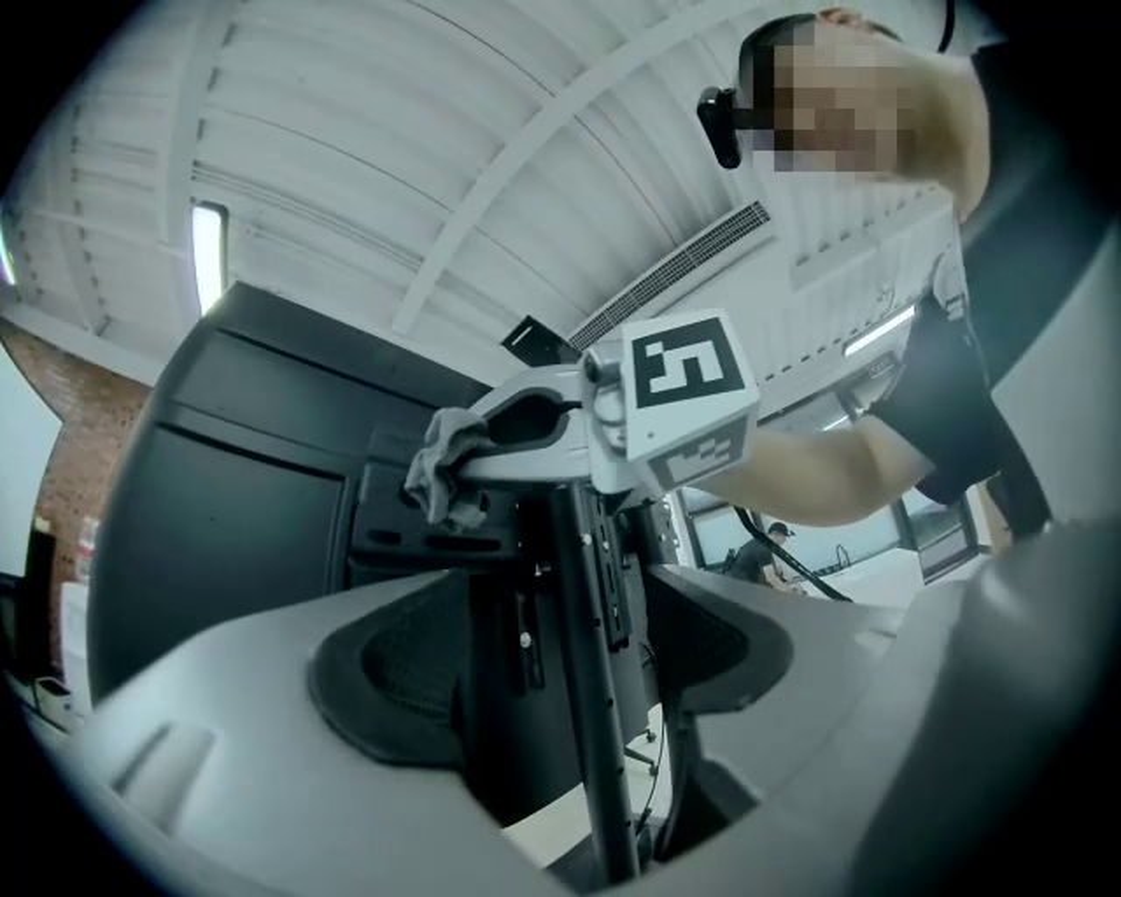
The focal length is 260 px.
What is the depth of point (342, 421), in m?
0.272
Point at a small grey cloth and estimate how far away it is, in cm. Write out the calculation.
Position in the image: (458, 431)
Edge pixels: (441, 525), (455, 408)
Size in the image = √((455 − 441)² + (525 − 408)²) = 118 px
Physical size ≈ 7.3 cm
Distance from the camera = focal length × physical size ÷ size in the image = 260 × 7.3 ÷ 118 = 16.1 cm
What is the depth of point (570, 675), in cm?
22.8
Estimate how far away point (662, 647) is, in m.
0.072
